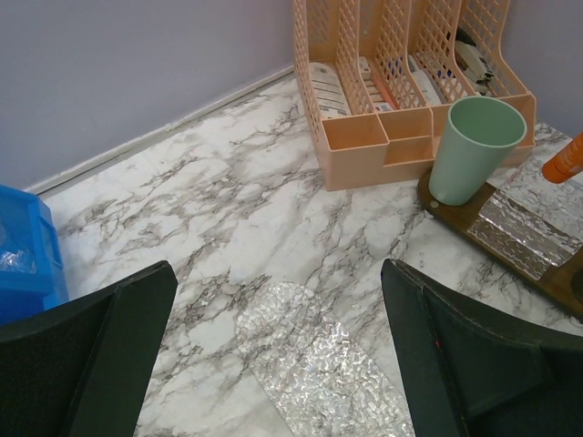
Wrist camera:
Operator: If the camera image were mistakenly flipped horizontally, would the green cup appear to the right or left of the gripper?
Robot: left
Operator: When listing objects in order starting from the image's left edge, does the green cup come before or after the gripper?
Robot: after
